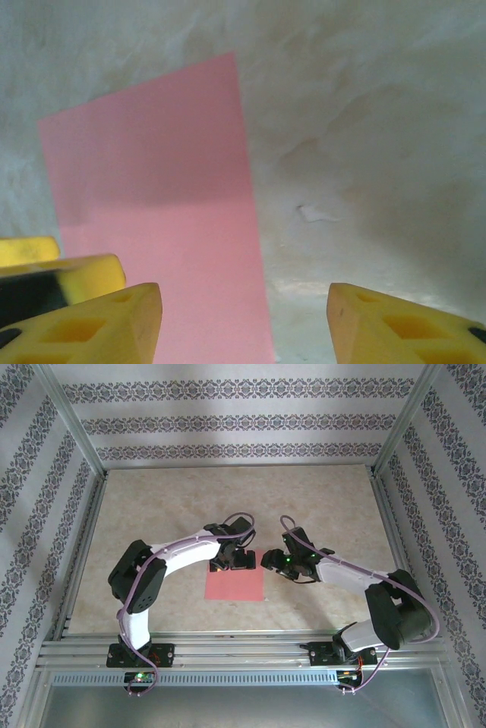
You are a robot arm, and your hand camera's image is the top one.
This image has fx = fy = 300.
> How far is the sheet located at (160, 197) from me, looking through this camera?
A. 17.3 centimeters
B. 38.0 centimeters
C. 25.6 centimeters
A
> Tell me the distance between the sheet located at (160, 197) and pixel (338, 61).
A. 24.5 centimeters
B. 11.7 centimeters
B
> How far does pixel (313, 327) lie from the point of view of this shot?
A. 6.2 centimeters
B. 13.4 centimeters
B
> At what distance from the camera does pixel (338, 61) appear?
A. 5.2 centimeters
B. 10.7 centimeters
B
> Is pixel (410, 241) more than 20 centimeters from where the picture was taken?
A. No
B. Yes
A
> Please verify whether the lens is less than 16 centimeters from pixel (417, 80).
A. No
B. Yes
B
